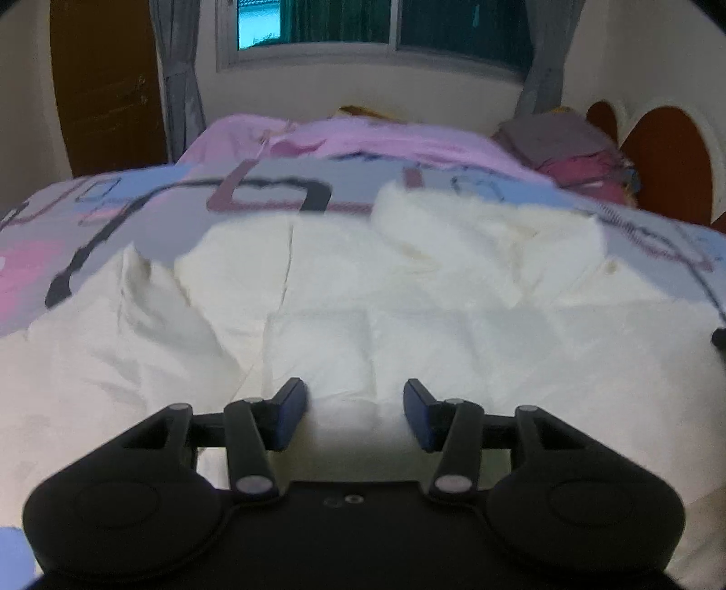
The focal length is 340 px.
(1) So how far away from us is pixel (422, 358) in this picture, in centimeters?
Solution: 18.1 centimeters
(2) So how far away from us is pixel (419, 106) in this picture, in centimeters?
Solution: 145.9 centimeters
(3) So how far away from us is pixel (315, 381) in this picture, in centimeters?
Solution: 16.6 centimeters
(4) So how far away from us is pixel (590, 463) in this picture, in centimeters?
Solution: 5.7 centimeters
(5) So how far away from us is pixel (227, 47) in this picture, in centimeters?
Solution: 123.3 centimeters
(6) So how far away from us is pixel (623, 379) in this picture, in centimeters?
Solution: 16.9 centimeters
